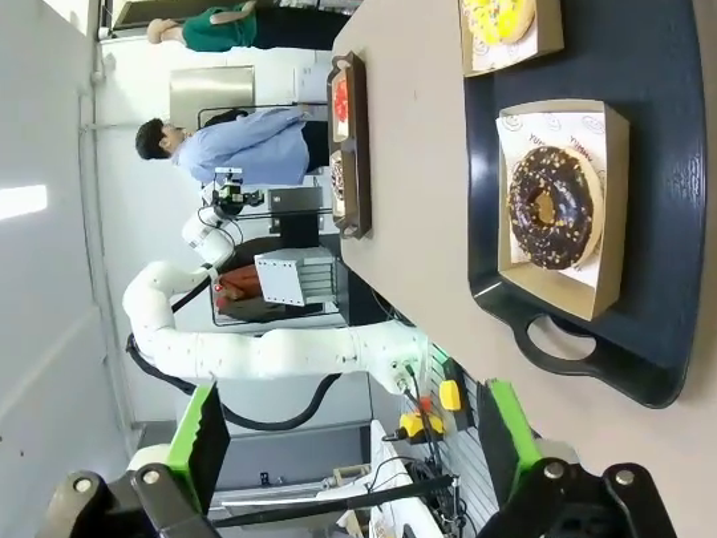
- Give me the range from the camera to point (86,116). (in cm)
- 362.2 centimetres
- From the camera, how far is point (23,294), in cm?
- 244.5 centimetres
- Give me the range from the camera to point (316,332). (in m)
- 1.132 metres
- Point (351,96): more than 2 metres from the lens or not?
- No
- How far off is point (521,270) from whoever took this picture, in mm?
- 406 millimetres
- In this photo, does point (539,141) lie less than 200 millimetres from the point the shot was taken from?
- No
